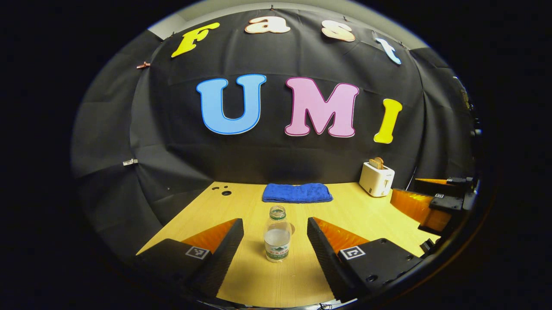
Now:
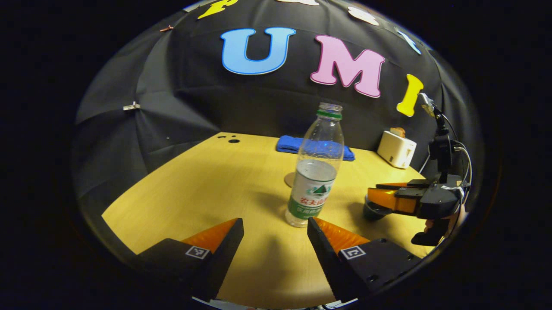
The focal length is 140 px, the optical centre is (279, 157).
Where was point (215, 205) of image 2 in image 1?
hidden
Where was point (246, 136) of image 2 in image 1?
[236, 186]
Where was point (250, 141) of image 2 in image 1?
[240, 192]
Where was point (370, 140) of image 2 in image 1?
[351, 172]
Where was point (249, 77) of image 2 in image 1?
[229, 136]
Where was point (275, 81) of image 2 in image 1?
[253, 137]
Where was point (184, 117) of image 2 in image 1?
[180, 170]
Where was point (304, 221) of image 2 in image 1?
[280, 261]
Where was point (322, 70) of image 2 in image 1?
[295, 122]
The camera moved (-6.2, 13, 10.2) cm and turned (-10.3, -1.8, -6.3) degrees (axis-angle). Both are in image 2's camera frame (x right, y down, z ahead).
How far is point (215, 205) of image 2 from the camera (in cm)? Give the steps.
Same point in image 1: hidden, so can't triangulate
Depth ≈ 24.4 cm
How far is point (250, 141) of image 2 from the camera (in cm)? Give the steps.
Same point in image 1: (240, 192)
Lens distortion: too large to triangulate
Depth ≈ 57.9 cm
